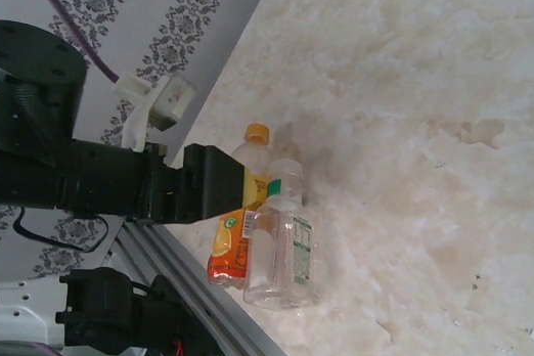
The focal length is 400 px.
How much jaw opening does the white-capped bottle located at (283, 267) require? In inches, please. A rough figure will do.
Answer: 3 in
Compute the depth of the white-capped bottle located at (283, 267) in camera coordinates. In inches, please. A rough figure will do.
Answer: 15 in
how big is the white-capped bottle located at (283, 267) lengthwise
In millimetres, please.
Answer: 160 mm
